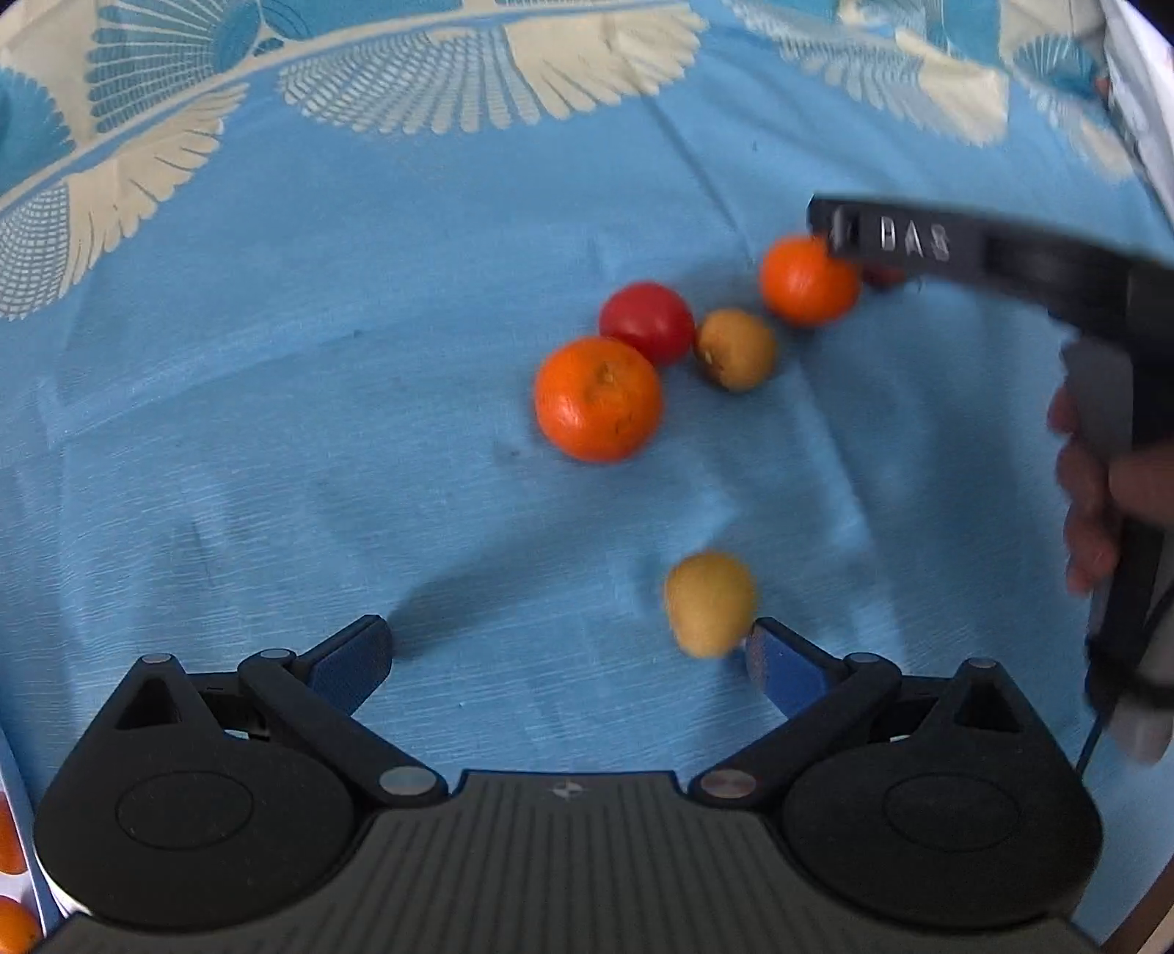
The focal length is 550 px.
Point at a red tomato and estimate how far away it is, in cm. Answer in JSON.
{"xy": [648, 321], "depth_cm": 16.2}
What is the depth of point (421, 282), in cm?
18.5
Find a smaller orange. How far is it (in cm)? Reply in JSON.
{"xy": [806, 281], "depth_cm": 16.1}
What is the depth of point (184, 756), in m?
0.05
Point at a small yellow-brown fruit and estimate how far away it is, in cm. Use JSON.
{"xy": [709, 604], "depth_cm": 14.1}
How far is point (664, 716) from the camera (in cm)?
13.9
